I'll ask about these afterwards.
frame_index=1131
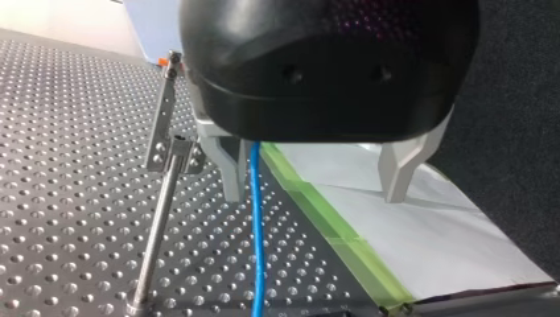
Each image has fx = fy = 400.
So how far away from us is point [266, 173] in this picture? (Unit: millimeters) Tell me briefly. The scene depth at point [266, 173] is 508 millimetres.
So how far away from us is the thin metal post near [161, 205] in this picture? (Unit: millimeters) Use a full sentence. The distance between the lens and the thin metal post near [161, 205] is 228 millimetres.
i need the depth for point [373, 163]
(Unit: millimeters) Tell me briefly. The z-distance from the camera to point [373, 163] is 737 millimetres.
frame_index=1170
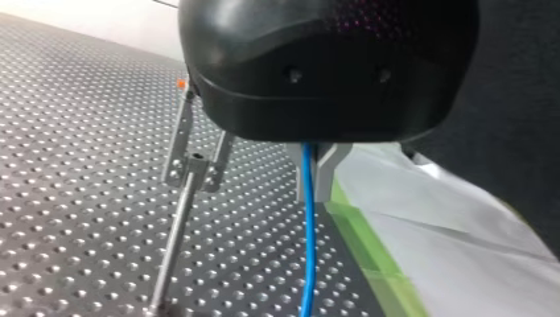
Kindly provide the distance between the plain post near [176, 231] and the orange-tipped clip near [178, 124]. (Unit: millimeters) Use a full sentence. The plain post near [176, 231] and the orange-tipped clip near [178, 124] sit about 70 millimetres from each other.
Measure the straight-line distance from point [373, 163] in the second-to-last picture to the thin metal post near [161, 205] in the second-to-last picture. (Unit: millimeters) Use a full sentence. The vector from point [373, 163] in the second-to-last picture to the thin metal post near [161, 205] in the second-to-last picture has a length of 561 millimetres.
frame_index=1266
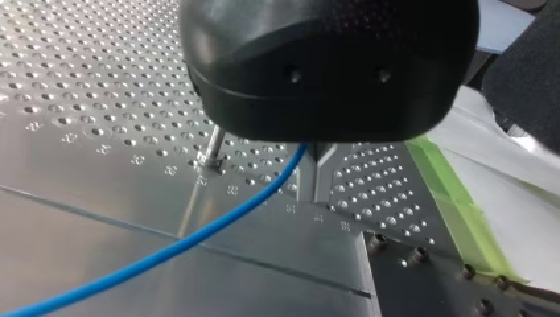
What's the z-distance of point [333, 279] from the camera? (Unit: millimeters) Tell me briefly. Point [333, 279] appears at a camera distance of 225 millimetres.
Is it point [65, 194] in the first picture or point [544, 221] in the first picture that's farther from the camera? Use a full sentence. Between point [65, 194] in the first picture and point [544, 221] in the first picture, the greater distance from the camera belongs to point [544, 221] in the first picture.
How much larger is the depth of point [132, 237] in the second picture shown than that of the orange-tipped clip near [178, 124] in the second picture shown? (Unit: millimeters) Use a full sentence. Taking the orange-tipped clip near [178, 124] in the second picture shown as the reference, point [132, 237] in the second picture shown is farther away by 121 millimetres.
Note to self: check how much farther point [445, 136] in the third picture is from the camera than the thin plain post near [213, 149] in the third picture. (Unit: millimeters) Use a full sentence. The camera's distance to point [445, 136] in the third picture is greater than its distance to the thin plain post near [213, 149] in the third picture by 259 millimetres.
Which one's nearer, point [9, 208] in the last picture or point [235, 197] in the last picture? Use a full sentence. Of point [9, 208] in the last picture and point [235, 197] in the last picture, the one in front from the camera's view is point [9, 208] in the last picture.
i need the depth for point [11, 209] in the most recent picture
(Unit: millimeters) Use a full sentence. Point [11, 209] in the most recent picture sits 181 millimetres from the camera.
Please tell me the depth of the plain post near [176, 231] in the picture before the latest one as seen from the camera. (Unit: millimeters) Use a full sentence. The distance between the lens and the plain post near [176, 231] in the picture before the latest one is 241 millimetres.
